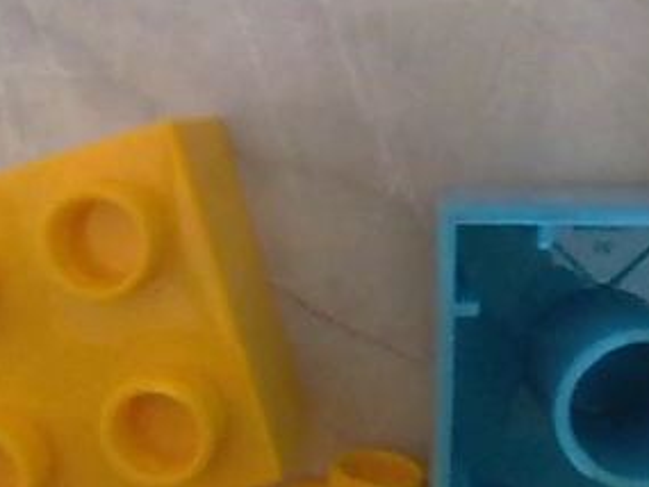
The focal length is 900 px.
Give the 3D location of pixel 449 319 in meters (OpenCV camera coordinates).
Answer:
(0.010, 0.006, 0.070)

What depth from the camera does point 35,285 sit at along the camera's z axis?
0.239 ft

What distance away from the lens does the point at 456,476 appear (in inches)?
3.10

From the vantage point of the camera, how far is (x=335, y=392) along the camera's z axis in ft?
0.31

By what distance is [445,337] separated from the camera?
7.1 cm

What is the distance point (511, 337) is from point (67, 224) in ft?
0.14

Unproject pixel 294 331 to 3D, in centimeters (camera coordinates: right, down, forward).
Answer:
(-0.3, 0.9, 9.3)

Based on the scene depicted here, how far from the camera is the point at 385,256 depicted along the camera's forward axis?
9.1 centimetres

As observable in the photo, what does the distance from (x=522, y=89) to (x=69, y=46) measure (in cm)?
4.6

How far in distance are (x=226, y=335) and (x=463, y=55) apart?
0.04 m

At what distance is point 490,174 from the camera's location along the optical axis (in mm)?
89

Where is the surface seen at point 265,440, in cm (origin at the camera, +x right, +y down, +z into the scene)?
(-0.5, 1.6, 7.4)

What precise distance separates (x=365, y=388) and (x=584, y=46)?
0.04 metres

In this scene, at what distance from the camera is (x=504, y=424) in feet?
0.29

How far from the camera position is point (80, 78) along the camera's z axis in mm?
91

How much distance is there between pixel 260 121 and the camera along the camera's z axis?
3.53 inches

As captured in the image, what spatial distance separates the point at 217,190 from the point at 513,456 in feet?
0.13
